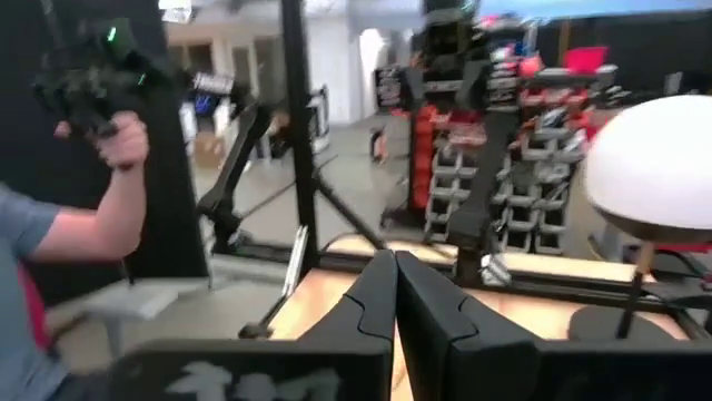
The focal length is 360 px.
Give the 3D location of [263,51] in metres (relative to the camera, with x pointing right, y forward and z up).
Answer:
(-1.440, 5.474, 2.297)

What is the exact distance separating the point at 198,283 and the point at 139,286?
0.369 metres

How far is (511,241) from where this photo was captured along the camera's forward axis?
2351 mm

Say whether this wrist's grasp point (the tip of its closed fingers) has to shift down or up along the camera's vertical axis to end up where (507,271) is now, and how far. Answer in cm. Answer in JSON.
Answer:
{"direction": "down", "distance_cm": 13.0}

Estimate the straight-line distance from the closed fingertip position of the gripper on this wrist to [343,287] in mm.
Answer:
690

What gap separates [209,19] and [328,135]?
2389 millimetres

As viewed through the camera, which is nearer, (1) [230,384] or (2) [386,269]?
(1) [230,384]

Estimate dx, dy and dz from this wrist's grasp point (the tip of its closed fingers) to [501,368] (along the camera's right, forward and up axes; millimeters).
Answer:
(6, -67, -1)

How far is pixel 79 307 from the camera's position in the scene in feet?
6.719

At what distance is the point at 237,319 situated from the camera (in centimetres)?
191.5

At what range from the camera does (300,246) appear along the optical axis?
2.630 ft

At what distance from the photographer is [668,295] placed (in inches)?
26.00

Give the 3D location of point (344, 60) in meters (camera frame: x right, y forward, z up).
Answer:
(-0.204, 5.685, 2.239)

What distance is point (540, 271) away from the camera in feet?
2.606

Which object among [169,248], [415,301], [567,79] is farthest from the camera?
[169,248]

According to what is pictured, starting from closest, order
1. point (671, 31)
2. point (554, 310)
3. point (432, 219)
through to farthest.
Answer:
1. point (554, 310)
2. point (432, 219)
3. point (671, 31)

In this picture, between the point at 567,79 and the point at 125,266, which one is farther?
the point at 125,266

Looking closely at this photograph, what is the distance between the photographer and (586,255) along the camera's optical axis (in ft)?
7.562

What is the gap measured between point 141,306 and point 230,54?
4359mm

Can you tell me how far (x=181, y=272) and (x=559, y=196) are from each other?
2.340 meters

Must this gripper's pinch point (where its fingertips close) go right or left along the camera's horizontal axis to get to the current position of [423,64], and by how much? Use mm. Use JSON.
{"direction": "right", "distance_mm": 73}

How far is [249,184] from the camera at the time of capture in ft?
13.719

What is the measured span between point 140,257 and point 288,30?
6.655ft

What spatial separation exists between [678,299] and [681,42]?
4020mm

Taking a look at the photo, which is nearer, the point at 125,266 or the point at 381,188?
the point at 125,266

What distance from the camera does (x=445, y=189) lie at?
2419mm

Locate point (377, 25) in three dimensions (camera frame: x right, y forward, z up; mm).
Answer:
(306, 5334, 2636)
